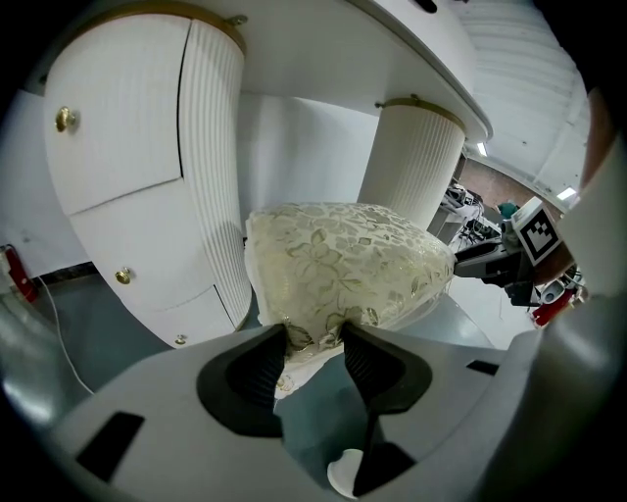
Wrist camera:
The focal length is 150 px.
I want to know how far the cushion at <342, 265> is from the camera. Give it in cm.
11.4

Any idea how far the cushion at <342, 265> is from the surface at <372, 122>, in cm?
93.0

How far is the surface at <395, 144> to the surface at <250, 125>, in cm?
51.8

